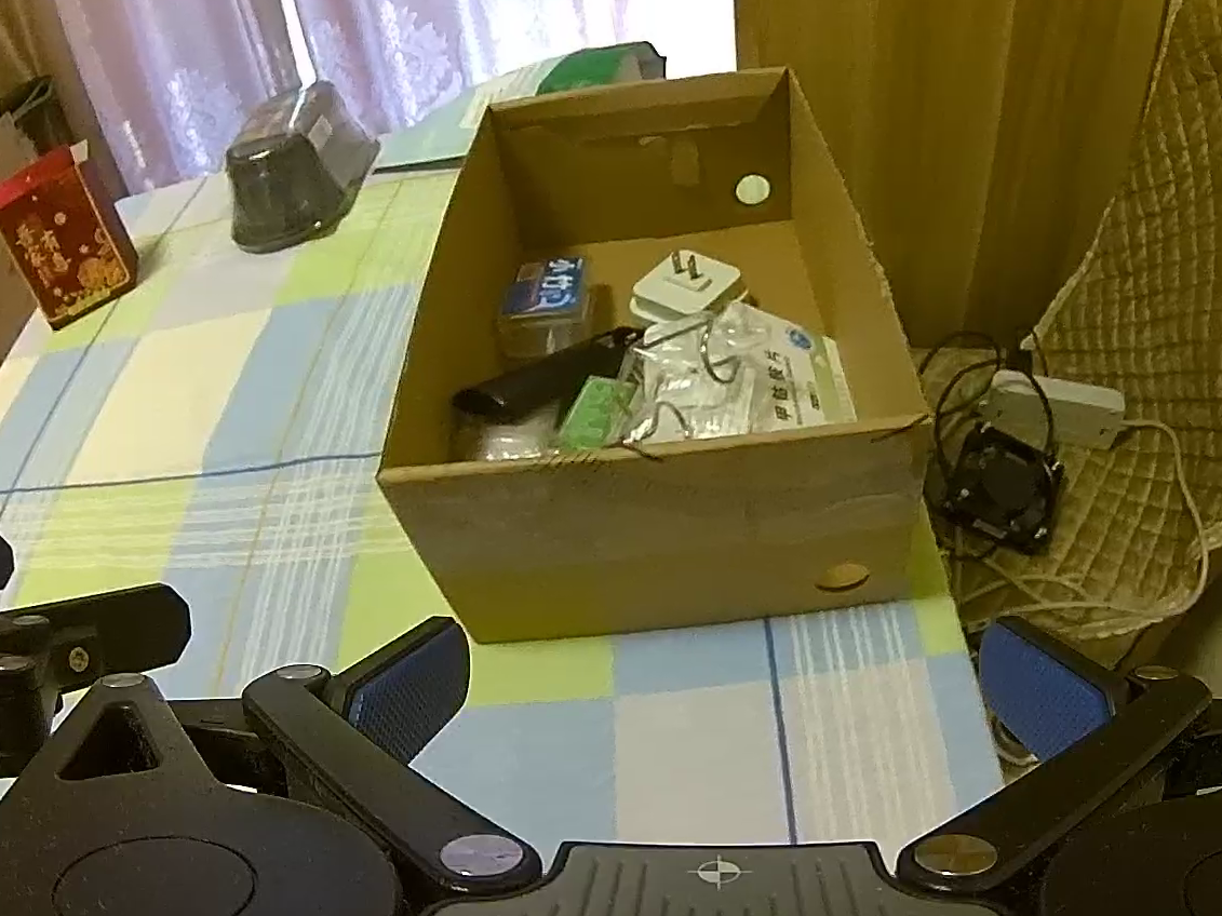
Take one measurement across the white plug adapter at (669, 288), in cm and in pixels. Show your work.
Real size ≈ 7.0 cm
Endpoints: (632, 298), (738, 270)
Apparent size = √((738 - 632)² + (298 - 270)²) = 110 px
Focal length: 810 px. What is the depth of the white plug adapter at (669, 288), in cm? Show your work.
Depth = focal length × real size / apparent size = 810 × 7.0 / 110 = 51.5 cm
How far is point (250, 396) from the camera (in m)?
0.516
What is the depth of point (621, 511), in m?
0.308
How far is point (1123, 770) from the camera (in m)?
0.067
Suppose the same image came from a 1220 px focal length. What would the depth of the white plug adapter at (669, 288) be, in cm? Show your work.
Depth = focal length × real size / apparent size = 1220 × 7.0 / 110 = 77.6 cm
